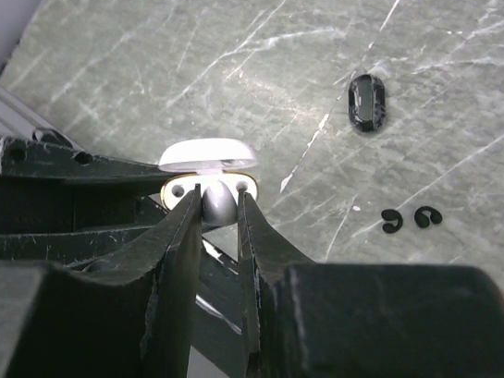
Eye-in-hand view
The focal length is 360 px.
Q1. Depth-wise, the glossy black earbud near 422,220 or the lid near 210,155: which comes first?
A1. the lid

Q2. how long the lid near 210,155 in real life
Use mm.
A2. around 50mm

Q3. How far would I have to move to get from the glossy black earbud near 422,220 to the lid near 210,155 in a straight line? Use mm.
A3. around 301mm

